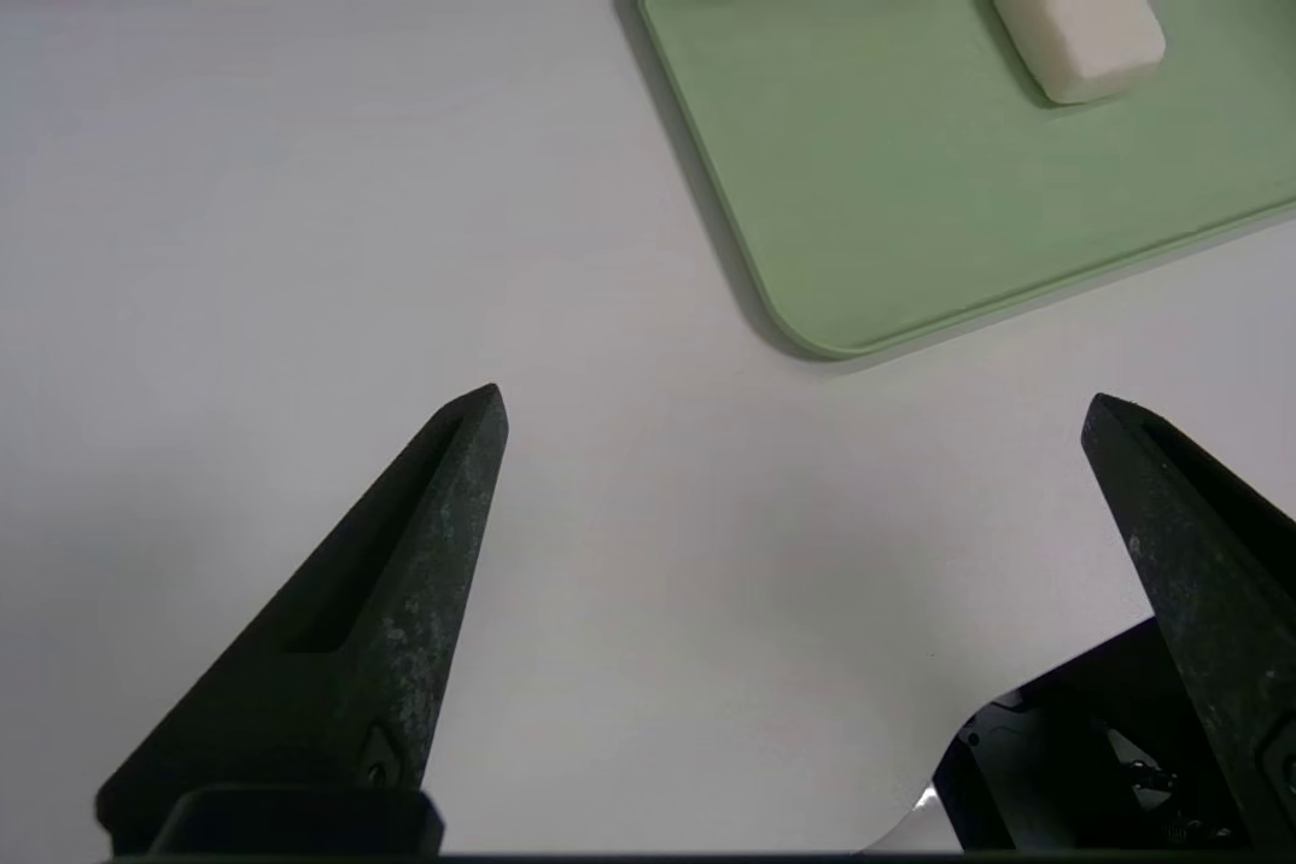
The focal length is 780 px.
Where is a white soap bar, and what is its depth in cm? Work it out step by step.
Pixel: (1090, 40)
Opposite edges: (1019, 51), (1163, 51)
Size in the image = 1163 - 1019 = 144 px
Physical size ~ 6.7 cm
Depth = focal length * physical size / size in the image = 780 * 6.7 / 144 = 36.3 cm
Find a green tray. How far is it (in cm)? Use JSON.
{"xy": [934, 194], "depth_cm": 34.5}
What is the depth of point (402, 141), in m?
0.298
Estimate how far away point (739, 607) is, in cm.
28.6
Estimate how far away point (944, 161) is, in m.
0.350
